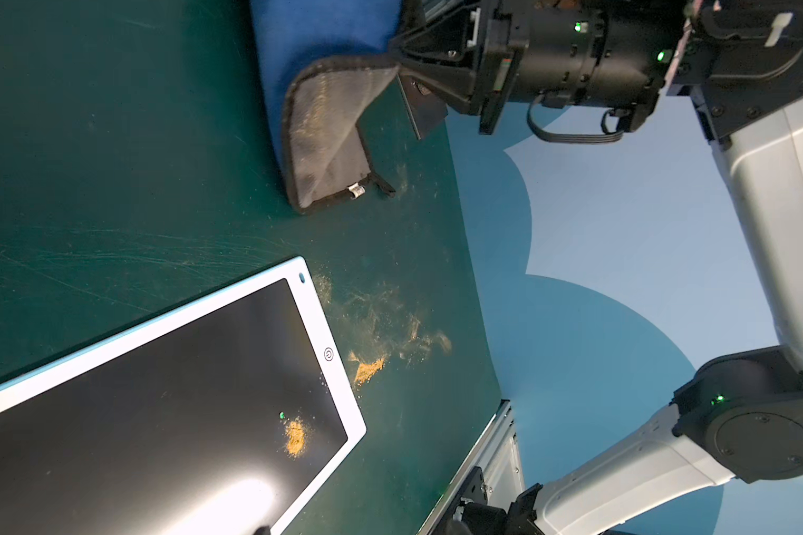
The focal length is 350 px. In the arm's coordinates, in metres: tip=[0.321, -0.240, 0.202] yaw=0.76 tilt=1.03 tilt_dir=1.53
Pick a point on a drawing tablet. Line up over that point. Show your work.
Drawing tablet: at (135, 423)
Going straight down, the gripper lands at: (124, 449)
Gap right in the image ≈ 0.005 m
Gap up in the image ≈ 0.014 m
Image right, in the arm's axes = (cos(yaw), sin(yaw)) = (cos(0.76), sin(0.76)) = (0.725, 0.689)
Image up, in the arm's axes = (-sin(yaw), cos(yaw)) = (-0.689, 0.725)
Move = gap right · image right + gap up · image up = 0.005 · (0.725, 0.689) + 0.014 · (-0.689, 0.725) = (-0.006, 0.014) m
New position = tip + move = (0.321, -0.240) + (-0.006, 0.014) = (0.315, -0.226) m
Distance to move = √((-0.006)² + 0.014²) = 0.015 m
Lined up before moving (within 0.02 m)? 0.015 < 0.02, so yes
